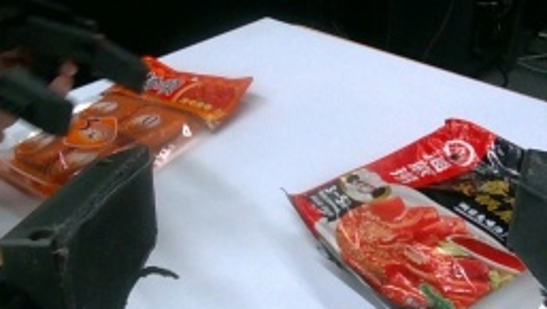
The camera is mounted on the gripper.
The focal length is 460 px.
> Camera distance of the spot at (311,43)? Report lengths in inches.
27 inches
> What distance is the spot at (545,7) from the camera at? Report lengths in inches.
80 inches
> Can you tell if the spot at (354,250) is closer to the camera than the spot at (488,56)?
yes
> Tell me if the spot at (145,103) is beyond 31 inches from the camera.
no
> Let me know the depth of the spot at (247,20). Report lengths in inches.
63 inches
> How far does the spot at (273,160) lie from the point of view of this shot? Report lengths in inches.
17 inches
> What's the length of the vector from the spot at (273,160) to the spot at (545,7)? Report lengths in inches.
83 inches
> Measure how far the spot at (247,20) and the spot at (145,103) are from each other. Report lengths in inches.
45 inches
